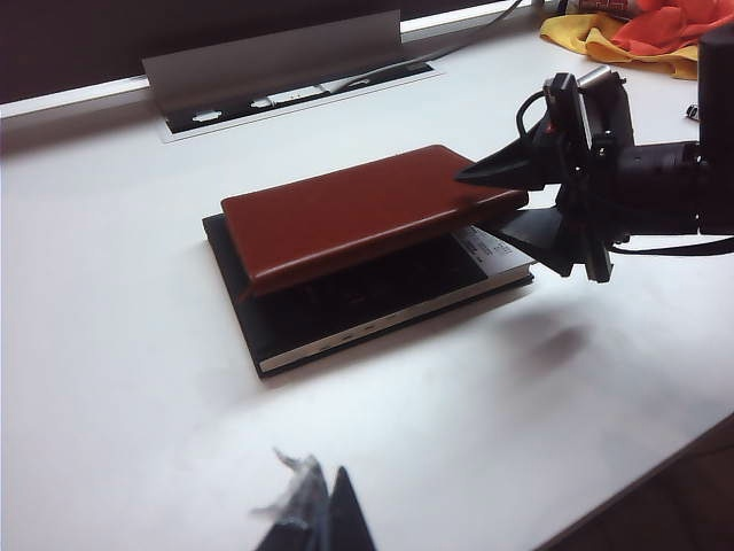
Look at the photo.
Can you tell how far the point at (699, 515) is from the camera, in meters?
Roughly 1.035 meters
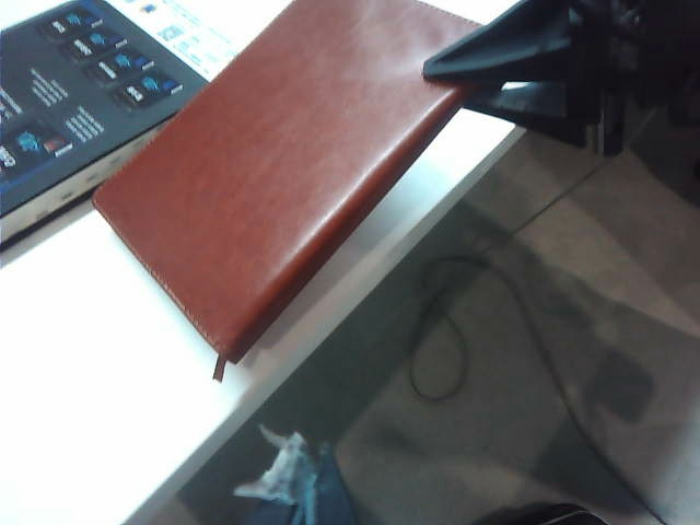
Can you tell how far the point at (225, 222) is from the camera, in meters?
Roughly 0.266 meters
